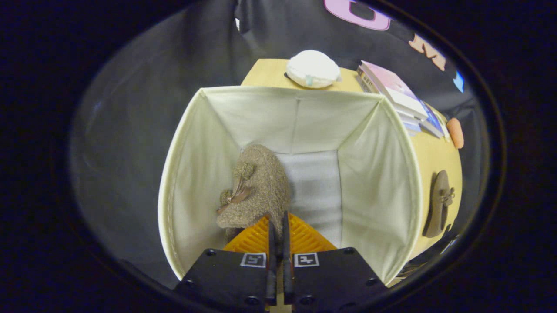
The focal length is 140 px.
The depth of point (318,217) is 0.219m.
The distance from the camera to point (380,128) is 0.130m.
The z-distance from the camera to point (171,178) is 0.090m.
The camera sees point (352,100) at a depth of 0.125m.
